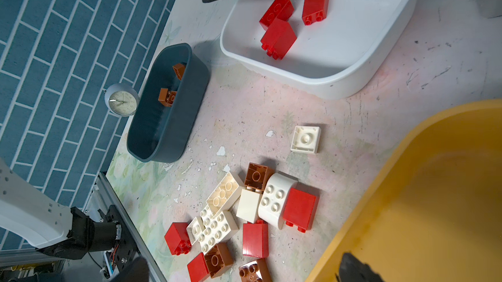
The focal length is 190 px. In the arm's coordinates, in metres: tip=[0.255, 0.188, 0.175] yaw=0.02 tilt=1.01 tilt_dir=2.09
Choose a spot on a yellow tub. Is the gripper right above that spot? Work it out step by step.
Yellow tub: pixel (437, 197)
Where the gripper would land: (327, 247)
Gap right in the image ~ 0.102 m
Gap up in the image ~ 0.041 m
Image right, in the arm's axes = (cos(yaw), sin(yaw)) = (cos(0.02), sin(0.02)) = (1.000, 0.020)
Image up, in the arm's axes = (-sin(yaw), cos(yaw)) = (-0.020, 1.000)
Move = gap right * image right + gap up * image up = 0.102 * (1.000, 0.020) + 0.041 * (-0.020, 1.000) = (0.101, 0.043) m
Goal = tip + move = (0.255, 0.188) + (0.101, 0.043) = (0.356, 0.231) m
Distance to move = sqrt(0.101**2 + 0.043**2) = 0.110 m
Lined up (within 0.02 m)? 0.110 >= 0.02, so no
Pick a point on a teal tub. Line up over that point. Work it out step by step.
Teal tub: pixel (195, 92)
Where the gripper would land: (327, 247)
Gap right in the image ~ -0.207 m
Gap up in the image ~ 0.267 m
Image right, in the arm's axes = (cos(yaw), sin(yaw)) = (cos(0.02), sin(0.02)) = (1.000, 0.020)
Image up, in the arm's axes = (-sin(yaw), cos(yaw)) = (-0.020, 1.000)
Move = gap right * image right + gap up * image up = -0.207 * (1.000, 0.020) + 0.267 * (-0.020, 1.000) = (-0.212, 0.263) m
Goal = tip + move = (0.255, 0.188) + (-0.212, 0.263) = (0.043, 0.451) m
Distance to move = sqrt((-0.212)**2 + 0.263**2) = 0.338 m
Lined up to begin with (within 0.02 m)? 0.338 >= 0.02, so no
